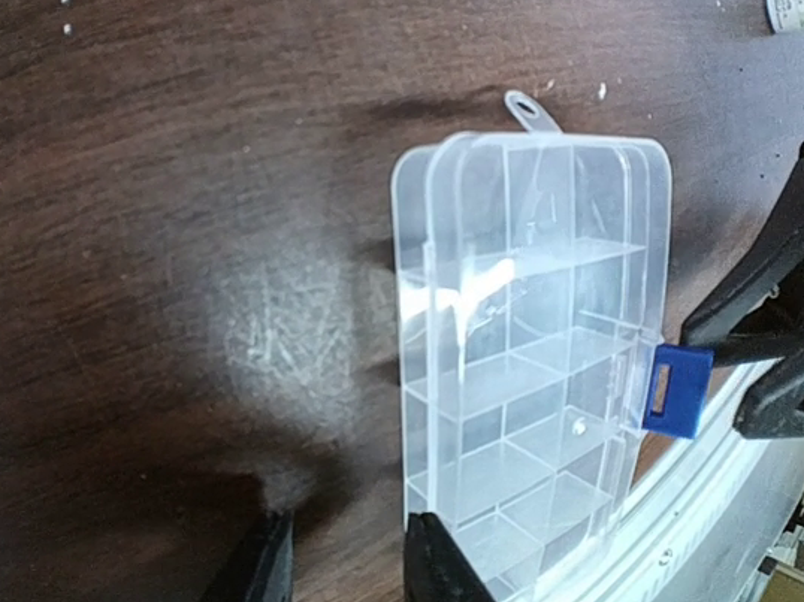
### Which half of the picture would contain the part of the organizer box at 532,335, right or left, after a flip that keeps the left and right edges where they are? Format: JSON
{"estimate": "right"}

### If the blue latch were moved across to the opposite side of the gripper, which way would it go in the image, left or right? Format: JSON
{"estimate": "left"}

